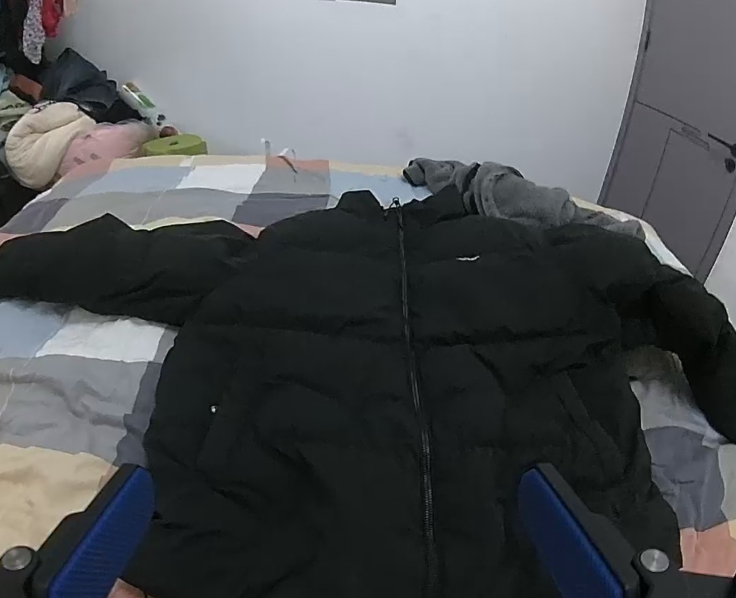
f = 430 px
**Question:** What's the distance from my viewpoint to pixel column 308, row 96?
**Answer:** Looks like 1.8 m.

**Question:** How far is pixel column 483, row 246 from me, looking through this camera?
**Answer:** Maybe 0.6 m.

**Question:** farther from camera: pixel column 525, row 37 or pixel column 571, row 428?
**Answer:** Pixel column 525, row 37 is further away.

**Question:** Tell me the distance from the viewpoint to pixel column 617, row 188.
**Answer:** The camera is 1.9 m from pixel column 617, row 188.

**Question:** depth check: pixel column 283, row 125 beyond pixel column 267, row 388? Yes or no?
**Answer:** Yes

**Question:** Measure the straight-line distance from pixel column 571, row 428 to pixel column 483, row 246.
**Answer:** Estimated: 0.3 m.

